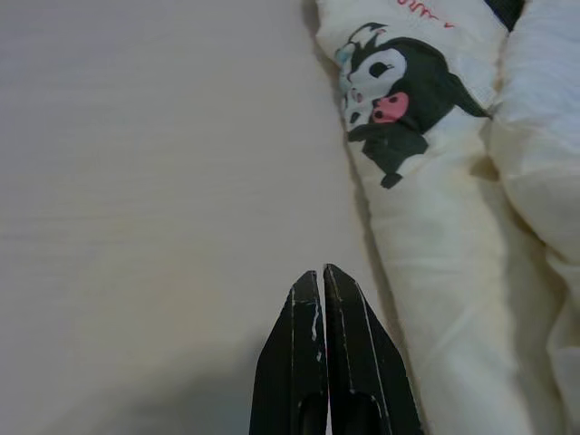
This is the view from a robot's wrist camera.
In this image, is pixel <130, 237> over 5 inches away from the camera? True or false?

True.

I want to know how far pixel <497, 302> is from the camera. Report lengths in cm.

Estimated at 21.4 centimeters.

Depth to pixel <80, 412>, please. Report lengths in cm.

It's about 20.5 centimeters away.

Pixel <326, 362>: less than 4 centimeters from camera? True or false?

False.

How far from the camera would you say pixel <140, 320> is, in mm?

I'd estimate 245 millimeters.

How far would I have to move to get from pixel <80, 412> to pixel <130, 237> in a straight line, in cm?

Roughly 12.6 centimeters in a straight line.

